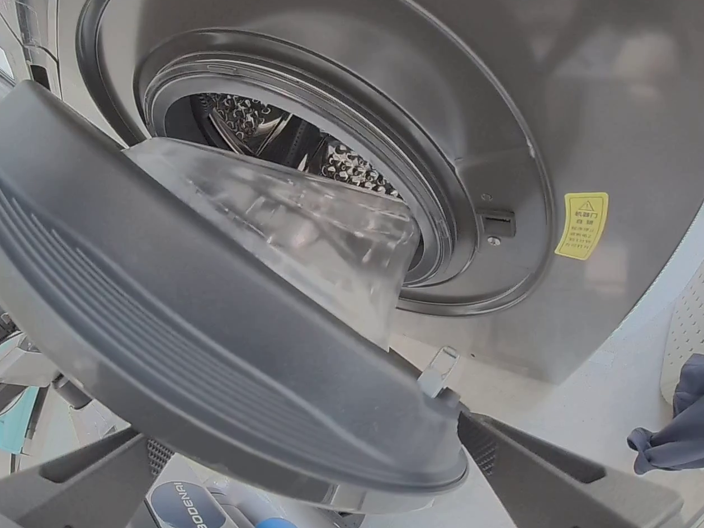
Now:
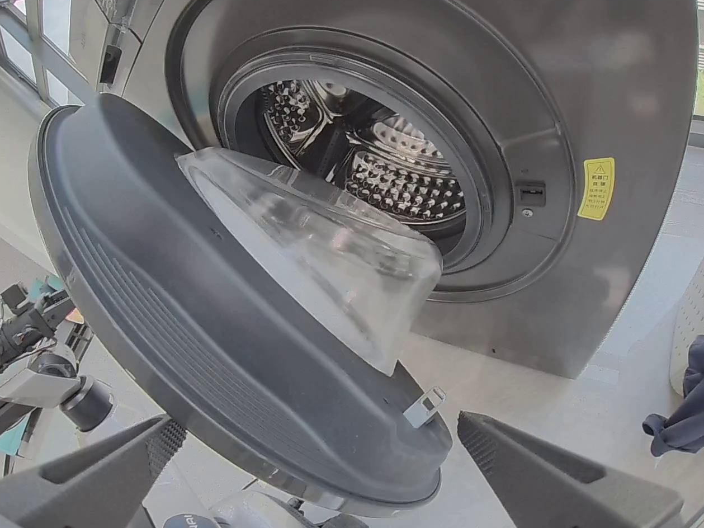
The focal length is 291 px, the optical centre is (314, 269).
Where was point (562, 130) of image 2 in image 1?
[535, 150]
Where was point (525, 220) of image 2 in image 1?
[491, 248]
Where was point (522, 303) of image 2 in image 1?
[495, 322]
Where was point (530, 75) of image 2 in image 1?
[489, 76]
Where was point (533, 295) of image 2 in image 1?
[506, 316]
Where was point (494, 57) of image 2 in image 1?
[432, 52]
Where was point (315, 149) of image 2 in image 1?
[280, 142]
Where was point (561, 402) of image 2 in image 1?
[542, 408]
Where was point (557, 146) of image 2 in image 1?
[529, 168]
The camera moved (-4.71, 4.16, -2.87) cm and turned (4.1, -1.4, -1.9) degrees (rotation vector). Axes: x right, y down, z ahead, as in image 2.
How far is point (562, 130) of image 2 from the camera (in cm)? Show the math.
Same point in image 1: (535, 150)
Lens distortion: too large to triangulate
Depth by eye ≈ 12.1 cm
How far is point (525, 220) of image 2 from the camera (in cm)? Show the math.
Same point in image 1: (491, 248)
Lens distortion: too large to triangulate
Depth by eye ≈ 20.0 cm
